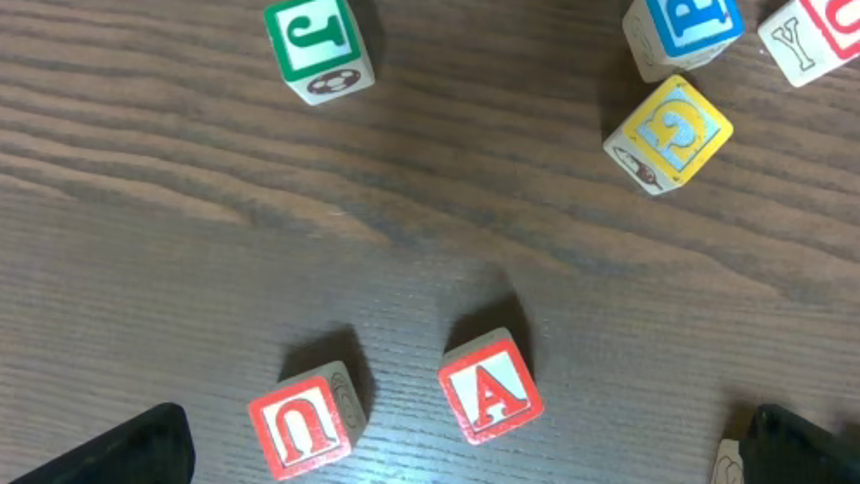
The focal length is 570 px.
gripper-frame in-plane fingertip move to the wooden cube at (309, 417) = Left by 53 millimetres, then down by 72 millimetres
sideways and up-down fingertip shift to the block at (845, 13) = Right by 138 millimetres, then up by 57 millimetres
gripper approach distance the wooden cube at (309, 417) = 80 millimetres
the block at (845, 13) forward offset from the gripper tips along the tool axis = 146 millimetres
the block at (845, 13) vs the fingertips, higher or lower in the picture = Higher
